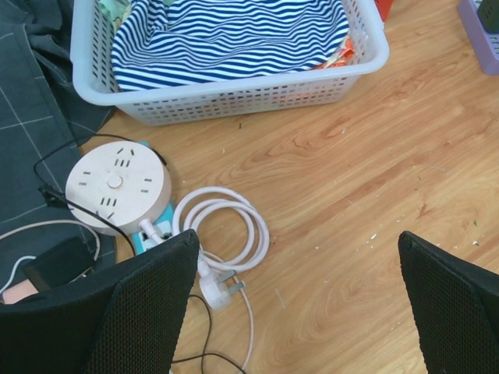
If the round beige socket seen at (117, 185) stays put, must the gripper move to the right to align with it? -> No.
Imagine someone sliding the loose plug seen at (216, 287) over to the round beige socket seen at (117, 185). Right or left, in the image? -> Left.
Which direction on screen, down or up, brings the round beige socket seen at (117, 185) to the loose plug seen at (216, 287)? -> Down.
